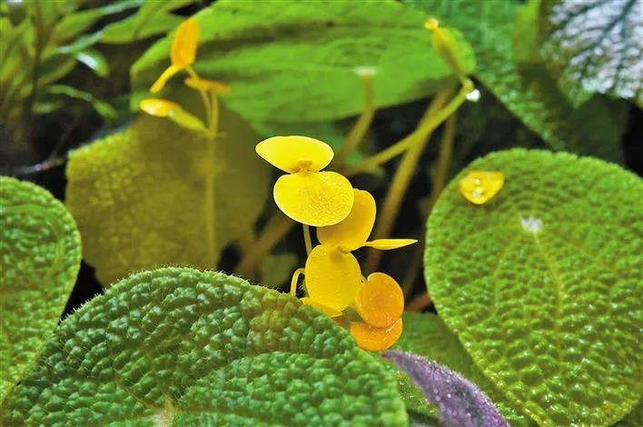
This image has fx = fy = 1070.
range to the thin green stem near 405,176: 12.1 inches
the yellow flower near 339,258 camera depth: 8.7 inches
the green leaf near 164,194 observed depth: 11.5 inches
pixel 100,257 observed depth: 11.1 inches
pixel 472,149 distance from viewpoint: 14.0 inches
